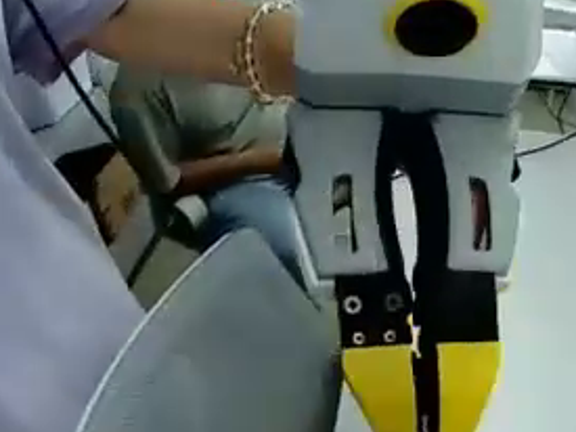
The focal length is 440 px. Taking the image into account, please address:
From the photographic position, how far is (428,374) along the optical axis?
0.411 ft

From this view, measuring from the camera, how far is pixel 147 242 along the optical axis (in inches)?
74.65

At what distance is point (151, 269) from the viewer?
183.1cm

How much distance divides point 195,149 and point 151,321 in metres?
0.731

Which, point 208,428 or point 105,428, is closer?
point 105,428

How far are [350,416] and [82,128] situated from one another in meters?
1.706

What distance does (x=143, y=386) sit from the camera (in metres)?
0.271

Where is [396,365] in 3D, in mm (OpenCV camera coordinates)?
(32, 45, 124)

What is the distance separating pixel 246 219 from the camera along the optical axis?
0.990 metres

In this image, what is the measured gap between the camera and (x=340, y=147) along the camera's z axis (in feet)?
0.477

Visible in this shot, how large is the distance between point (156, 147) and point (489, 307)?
0.847 meters

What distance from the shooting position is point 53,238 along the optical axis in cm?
28.9

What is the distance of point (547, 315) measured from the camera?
1.281 feet

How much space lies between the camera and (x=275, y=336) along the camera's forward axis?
35.8cm

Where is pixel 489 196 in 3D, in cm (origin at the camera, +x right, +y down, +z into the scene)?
(6.6, -0.8, 13.6)

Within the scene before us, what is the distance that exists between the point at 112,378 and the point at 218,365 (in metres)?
0.088

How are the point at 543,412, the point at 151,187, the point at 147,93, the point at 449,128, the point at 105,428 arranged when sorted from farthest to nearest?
the point at 151,187 → the point at 147,93 → the point at 543,412 → the point at 105,428 → the point at 449,128

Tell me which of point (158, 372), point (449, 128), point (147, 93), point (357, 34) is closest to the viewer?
point (357, 34)

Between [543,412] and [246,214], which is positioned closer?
[543,412]

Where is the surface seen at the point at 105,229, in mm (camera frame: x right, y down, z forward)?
(-758, 23, 1715)

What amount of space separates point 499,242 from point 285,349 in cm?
26.3

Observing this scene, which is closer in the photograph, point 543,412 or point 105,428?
point 105,428

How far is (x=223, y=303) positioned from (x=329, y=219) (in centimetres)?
21.1
